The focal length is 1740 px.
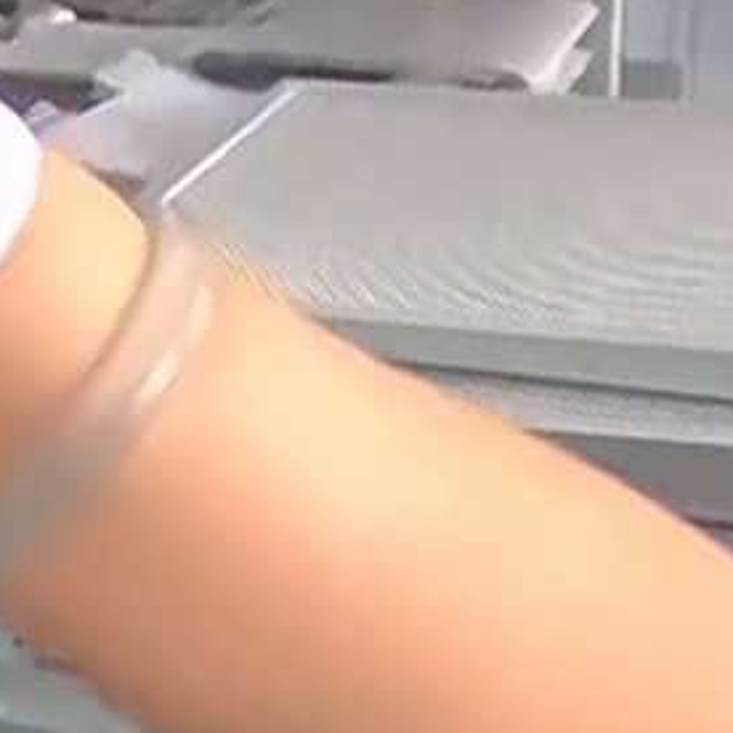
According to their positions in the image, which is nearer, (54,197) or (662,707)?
(54,197)

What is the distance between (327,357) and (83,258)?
0.05 metres

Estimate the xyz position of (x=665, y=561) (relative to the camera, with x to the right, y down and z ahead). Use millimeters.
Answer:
(56, 37, 330)

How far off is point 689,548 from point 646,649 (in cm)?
2.6

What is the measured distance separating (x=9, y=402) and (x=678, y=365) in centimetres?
33.9

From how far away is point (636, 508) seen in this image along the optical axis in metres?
0.33

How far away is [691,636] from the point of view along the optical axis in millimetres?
322

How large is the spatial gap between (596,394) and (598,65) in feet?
4.14

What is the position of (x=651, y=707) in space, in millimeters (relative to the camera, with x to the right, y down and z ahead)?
(51, 61, 312)

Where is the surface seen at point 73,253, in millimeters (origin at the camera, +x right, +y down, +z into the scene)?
(-45, -17, 268)

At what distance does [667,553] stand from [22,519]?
4.95 inches

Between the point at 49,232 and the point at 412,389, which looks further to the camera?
the point at 412,389

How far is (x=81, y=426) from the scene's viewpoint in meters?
0.27

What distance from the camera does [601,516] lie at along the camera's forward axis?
329 millimetres

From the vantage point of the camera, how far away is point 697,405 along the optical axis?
22.18 inches

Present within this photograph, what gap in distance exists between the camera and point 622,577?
0.32 m

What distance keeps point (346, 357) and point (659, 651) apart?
0.257 ft

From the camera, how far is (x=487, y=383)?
0.59m

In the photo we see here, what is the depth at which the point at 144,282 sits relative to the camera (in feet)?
0.90

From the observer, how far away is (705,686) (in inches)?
12.54
